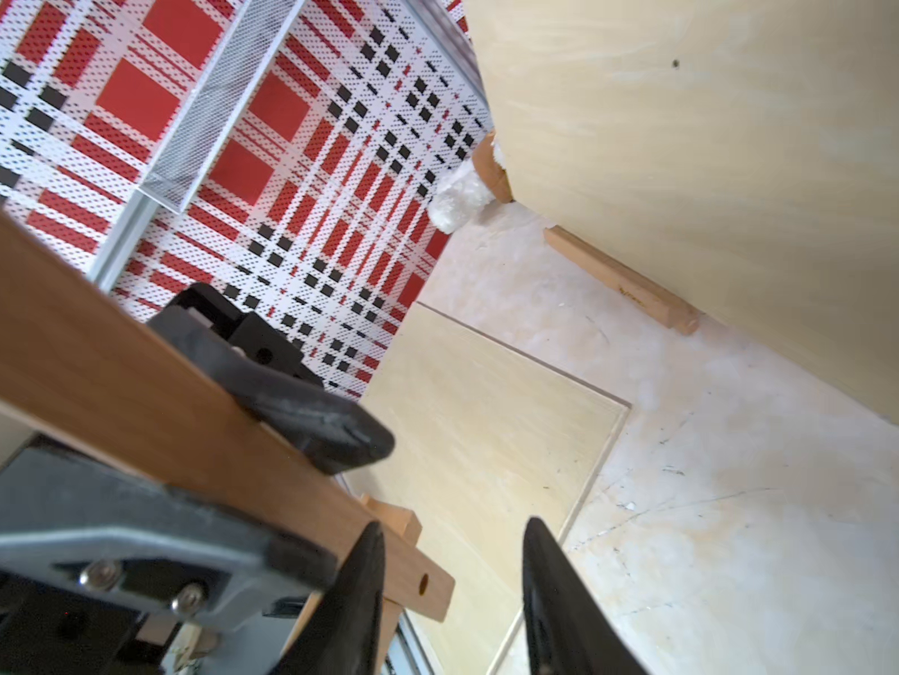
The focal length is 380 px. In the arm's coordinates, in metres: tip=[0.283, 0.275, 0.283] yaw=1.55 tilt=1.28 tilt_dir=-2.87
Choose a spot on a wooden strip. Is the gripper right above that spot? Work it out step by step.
Wooden strip: pixel (653, 298)
Going straight down, the gripper lands at: (735, 625)
Error right in the image ≈ 0.042 m, ignoring height (the point only appears left of the landing spot because of the viewpoint)
Error up in the image ≈ 0.203 m
Image right, in the arm's axes = (cos(yaw), sin(yaw)) = (cos(1.55), sin(1.55)) = (0.021, 1.000)
Image up, in the arm's axes = (-sin(yaw), cos(yaw)) = (-1.000, 0.021)
Move = error right · image right + error up · image up = 0.042 · (0.021, 1.000) + 0.203 · (-1.000, 0.021) = (-0.202, 0.046) m
Goal = tip + move = (0.283, 0.275) + (-0.202, 0.046) = (0.081, 0.321) m
Length of the move = √((-0.202)² + 0.046²) = 0.207 m
Lined up (within 0.02 m)? 0.207 ≥ 0.02, so no
